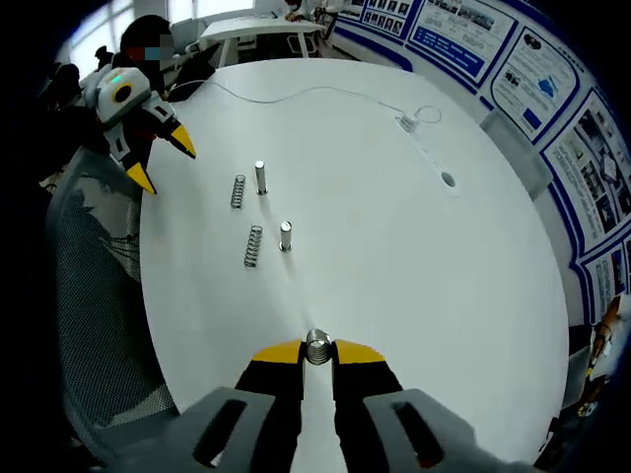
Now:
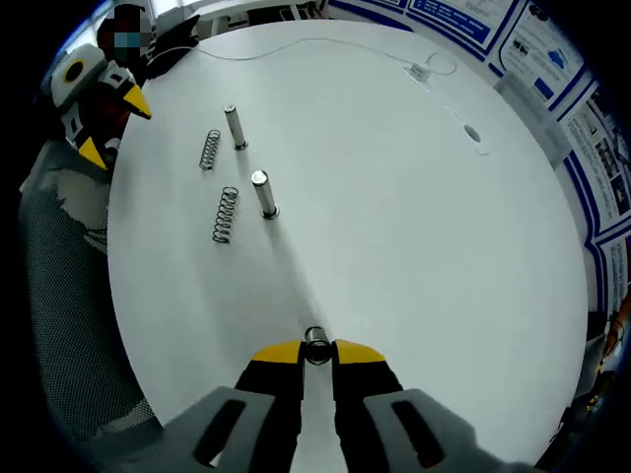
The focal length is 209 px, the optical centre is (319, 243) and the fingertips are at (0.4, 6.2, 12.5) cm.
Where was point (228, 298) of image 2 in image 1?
[254, 307]
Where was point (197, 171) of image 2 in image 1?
[228, 208]
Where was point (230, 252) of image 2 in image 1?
[256, 274]
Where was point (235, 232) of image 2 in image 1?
[260, 259]
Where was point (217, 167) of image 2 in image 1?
[244, 206]
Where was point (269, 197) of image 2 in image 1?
[288, 237]
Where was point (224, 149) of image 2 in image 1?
[248, 191]
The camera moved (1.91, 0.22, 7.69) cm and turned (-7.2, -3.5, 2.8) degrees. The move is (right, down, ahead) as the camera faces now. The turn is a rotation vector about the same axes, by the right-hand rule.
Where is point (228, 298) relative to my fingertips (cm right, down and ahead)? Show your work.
Match in image 1: (254, 307)
Lens distortion: small
Without the rotation = (254, 307) rotated by (7.2, 3.5, -2.8) degrees = (272, 281)
Parallax in x = 272 − 228 = 44 px
Pixels from centre = 272 − 319 = -47 px
Depth = (focal length × move right − pixels from centre × move ahead) / parallax = (209 × 1.91 − (-47) × 7.69) / 44 = (399.19 − (-361.43)) / 44 = 760.62 / 44 = 17.3 cm
Right of the camera ≈ -8.3 cm
Down from the camera ≈ 5.0 cm
From the fingertips = (right, down, depth) − fingertips = (-8.3, 5.0, 17.3) − (0.4, 6.2, 12.5) = (-8.7, -1.2, 4.8) cm
Between the fingers? no
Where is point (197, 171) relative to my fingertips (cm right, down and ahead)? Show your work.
Match in image 1: (228, 208)
Lens distortion: too large to triangulate
Estimated depth ≈ 19.4 cm
Right of the camera ≈ -13.6 cm
Down from the camera ≈ -8.0 cm
From the fingertips = (right, down, depth) − fingertips = (-13.6, -8.0, 19.4) − (0.4, 6.2, 12.5) = (-14.0, -14.2, 6.9) cm
Between the fingers? no
